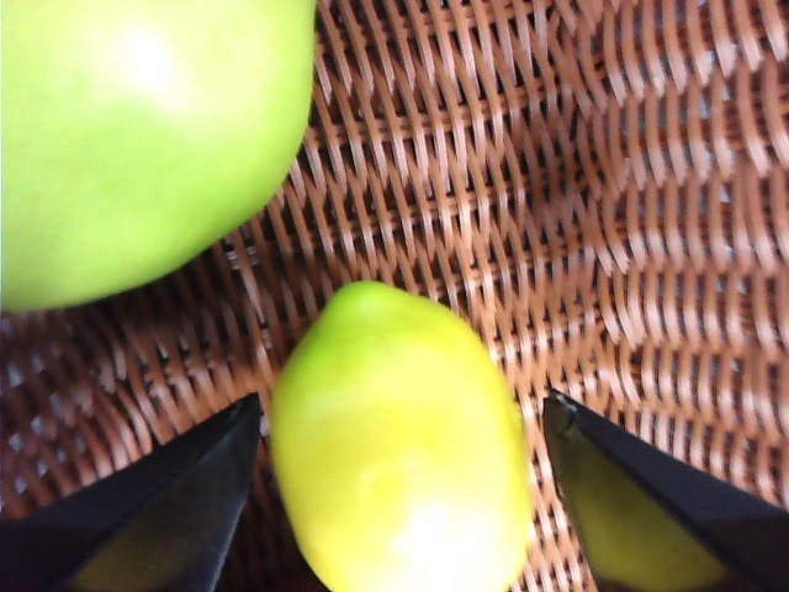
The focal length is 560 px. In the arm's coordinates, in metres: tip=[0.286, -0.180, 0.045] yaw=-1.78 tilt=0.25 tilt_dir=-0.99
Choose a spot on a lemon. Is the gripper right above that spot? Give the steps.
Lemon: at (402, 456)
Where the gripper would land: (403, 409)
Offset right in the image ≈ -0.004 m
Offset up in the image ≈ -0.001 m
Image right, in the arm's axes = (cos(yaw), sin(yaw)) = (cos(-1.78), sin(-1.78)) = (-0.208, -0.978)
Image up, in the arm's axes = (-sin(yaw), cos(yaw)) = (0.978, -0.208)
Move = offset right × image right + offset up × image up = -0.004 × (-0.208, -0.978) + (-0.001) × (0.978, -0.208) = (0.000, 0.004) m
New position = tip + move = (0.286, -0.180) + (0.000, 0.004) = (0.286, -0.176) m
Length of the move = √(0.000² + 0.004²) = 0.004 m
Lined up (within 0.02 m)? 0.004 < 0.02, so yes
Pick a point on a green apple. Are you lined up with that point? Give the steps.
Green apple: at (137, 137)
Where the gripper would land: (403, 409)
Offset right in the image ≈ -0.043 m
Offset up in the image ≈ 0.057 m
Image right, in the arm's axes = (cos(yaw), sin(yaw)) = (cos(-1.78), sin(-1.78)) = (-0.208, -0.978)
Image up, in the arm's axes = (-sin(yaw), cos(yaw)) = (0.978, -0.208)
Move = offset right × image right + offset up × image up = -0.043 × (-0.208, -0.978) + 0.057 × (0.978, -0.208) = (0.065, 0.030) m
New position = tip + move = (0.286, -0.180) + (0.065, 0.030) = (0.351, -0.150) m
Length of the move = √(0.065² + 0.030²) = 0.072 m
Lined up (within 0.02 m)? 0.072 ≥ 0.02, so no
